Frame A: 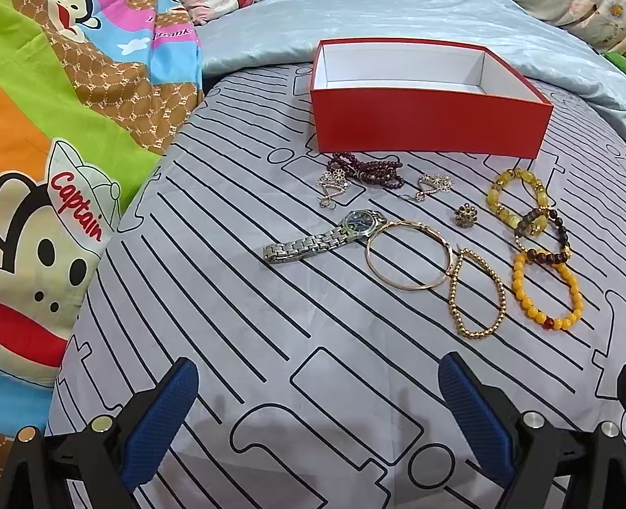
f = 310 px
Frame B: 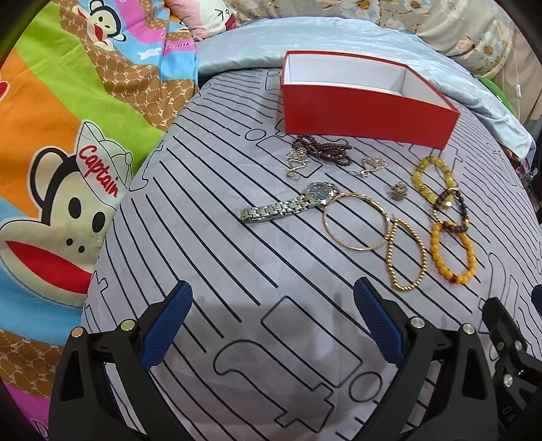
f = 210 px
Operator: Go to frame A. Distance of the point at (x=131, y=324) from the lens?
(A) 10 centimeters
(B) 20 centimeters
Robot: (B) 20 centimeters
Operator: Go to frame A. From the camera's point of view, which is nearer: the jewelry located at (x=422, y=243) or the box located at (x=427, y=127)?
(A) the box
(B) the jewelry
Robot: (B) the jewelry
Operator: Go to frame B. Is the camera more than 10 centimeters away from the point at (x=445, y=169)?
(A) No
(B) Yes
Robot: (B) Yes
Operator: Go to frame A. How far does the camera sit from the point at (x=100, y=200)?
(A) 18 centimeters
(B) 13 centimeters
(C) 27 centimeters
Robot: (C) 27 centimeters
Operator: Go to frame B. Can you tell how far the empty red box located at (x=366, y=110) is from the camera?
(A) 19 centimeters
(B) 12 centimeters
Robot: (A) 19 centimeters
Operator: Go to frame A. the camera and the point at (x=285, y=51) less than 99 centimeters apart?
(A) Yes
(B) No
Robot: (A) Yes
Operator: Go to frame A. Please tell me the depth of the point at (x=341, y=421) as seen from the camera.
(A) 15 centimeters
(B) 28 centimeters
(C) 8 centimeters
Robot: (A) 15 centimeters
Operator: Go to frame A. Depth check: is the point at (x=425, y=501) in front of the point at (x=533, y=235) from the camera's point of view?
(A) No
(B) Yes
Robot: (B) Yes
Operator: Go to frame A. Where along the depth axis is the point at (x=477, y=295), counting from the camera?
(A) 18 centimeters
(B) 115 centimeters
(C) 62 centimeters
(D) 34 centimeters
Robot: (A) 18 centimeters
